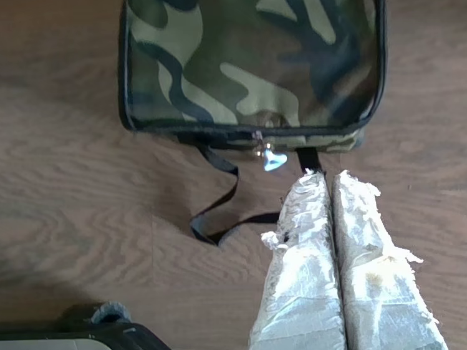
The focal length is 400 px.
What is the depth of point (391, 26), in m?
0.627
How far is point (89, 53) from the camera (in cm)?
67.0
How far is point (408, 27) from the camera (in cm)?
62.6
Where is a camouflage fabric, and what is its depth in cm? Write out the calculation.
Location: (252, 56)
Endpoints: (121, 59), (379, 59)
Apparent size = 379 - 121 = 258 px
True size: about 30.2 cm
Depth = focal length * true size / apparent size = 400 * 30.2 / 258 = 46.8 cm
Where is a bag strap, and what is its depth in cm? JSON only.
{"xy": [307, 153], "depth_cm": 50.0}
